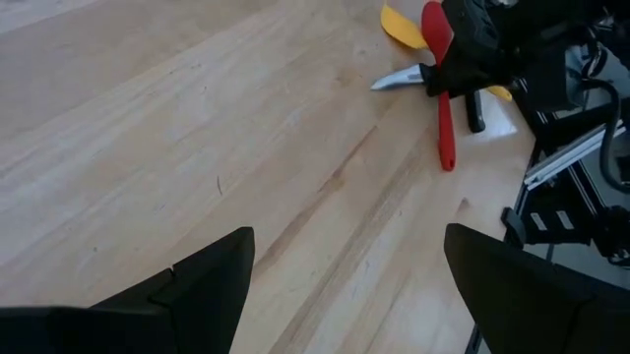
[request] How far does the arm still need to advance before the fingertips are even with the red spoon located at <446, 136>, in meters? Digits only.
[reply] 0.26
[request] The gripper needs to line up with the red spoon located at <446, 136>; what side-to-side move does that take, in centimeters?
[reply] right: 13
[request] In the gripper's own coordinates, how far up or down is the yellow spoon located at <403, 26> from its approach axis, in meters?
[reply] up: 0.10
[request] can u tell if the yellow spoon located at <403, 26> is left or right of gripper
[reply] right
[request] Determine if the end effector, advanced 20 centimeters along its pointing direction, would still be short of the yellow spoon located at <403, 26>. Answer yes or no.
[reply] yes
